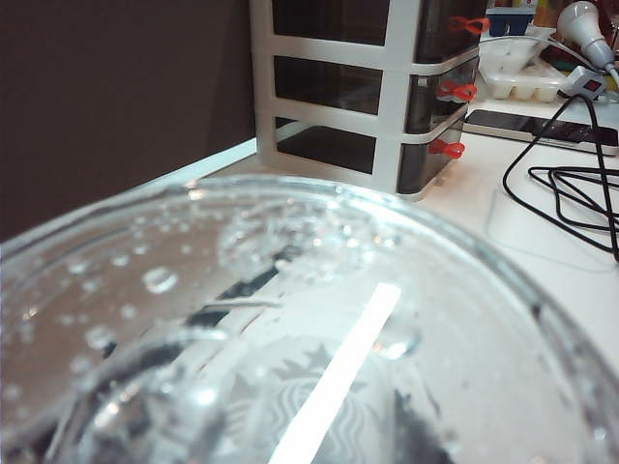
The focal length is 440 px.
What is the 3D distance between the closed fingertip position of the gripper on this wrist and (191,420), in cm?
10.0

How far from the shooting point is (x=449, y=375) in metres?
0.200

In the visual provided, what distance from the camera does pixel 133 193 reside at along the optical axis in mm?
320

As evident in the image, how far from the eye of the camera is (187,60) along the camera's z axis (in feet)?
1.057

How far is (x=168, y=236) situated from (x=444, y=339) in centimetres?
19.4

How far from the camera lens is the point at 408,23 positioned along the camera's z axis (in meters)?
0.294

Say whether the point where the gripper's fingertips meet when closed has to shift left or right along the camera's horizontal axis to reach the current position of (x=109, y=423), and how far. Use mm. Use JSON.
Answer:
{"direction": "left", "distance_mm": 74}

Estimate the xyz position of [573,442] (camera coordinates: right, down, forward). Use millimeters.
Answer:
(99, 82, 171)

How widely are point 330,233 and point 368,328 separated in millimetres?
104

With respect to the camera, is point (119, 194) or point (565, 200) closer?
point (119, 194)

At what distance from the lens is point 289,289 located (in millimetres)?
253

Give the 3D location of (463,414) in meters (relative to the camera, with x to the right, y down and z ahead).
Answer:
(0.060, 0.075, 0.183)

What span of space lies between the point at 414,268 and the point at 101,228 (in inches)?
8.37

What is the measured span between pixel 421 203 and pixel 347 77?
11.5 cm

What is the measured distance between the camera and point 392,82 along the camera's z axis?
317 mm

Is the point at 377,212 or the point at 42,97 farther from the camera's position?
the point at 377,212

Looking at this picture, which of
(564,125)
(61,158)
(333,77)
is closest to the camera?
(61,158)

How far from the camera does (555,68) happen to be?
0.750 meters

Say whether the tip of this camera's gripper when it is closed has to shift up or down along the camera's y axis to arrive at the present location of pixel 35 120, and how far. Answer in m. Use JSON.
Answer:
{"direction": "up", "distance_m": 0.101}

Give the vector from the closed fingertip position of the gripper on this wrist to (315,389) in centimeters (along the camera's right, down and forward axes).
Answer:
(0.8, 3.0, 9.6)

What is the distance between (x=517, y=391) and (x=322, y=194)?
0.213 meters

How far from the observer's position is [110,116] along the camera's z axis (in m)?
0.287

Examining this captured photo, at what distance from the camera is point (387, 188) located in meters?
0.357

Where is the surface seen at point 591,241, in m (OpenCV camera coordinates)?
(0.191, 0.006, 0.309)

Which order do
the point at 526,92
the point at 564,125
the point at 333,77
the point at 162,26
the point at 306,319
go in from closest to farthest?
the point at 306,319, the point at 162,26, the point at 333,77, the point at 564,125, the point at 526,92

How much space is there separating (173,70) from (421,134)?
18.7 cm

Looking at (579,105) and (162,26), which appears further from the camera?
(579,105)
